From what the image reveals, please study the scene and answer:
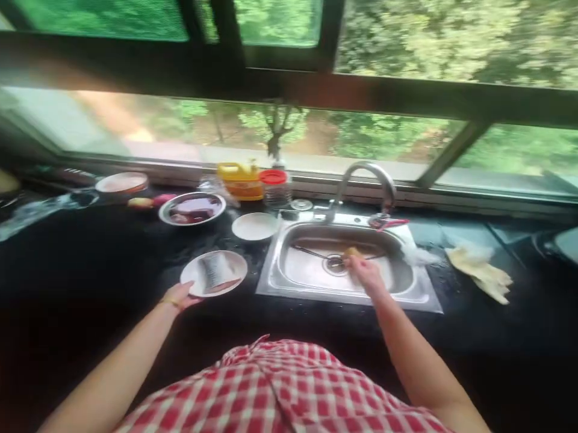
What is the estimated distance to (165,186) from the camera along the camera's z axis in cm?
87.4

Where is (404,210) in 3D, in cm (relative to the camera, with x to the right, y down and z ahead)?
(51.2, -3.6, 81.4)

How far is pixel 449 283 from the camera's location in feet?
1.92

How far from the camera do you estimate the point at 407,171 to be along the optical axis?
0.76 metres

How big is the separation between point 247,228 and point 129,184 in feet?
1.69

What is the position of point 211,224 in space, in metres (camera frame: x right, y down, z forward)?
(-0.288, 0.040, 0.731)

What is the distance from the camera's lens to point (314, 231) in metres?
0.78

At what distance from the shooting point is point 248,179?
64.9 cm

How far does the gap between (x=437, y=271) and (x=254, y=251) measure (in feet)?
1.97

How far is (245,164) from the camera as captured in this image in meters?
0.67

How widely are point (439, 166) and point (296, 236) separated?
2.006ft

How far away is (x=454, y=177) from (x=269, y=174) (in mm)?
703

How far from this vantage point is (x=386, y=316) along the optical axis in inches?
13.51

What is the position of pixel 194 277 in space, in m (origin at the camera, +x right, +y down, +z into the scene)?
(-0.251, 0.218, 0.525)

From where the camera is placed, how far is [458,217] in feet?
2.54

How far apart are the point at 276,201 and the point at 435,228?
0.64 m

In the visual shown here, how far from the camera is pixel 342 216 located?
731 mm

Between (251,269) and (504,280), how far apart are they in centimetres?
78.7
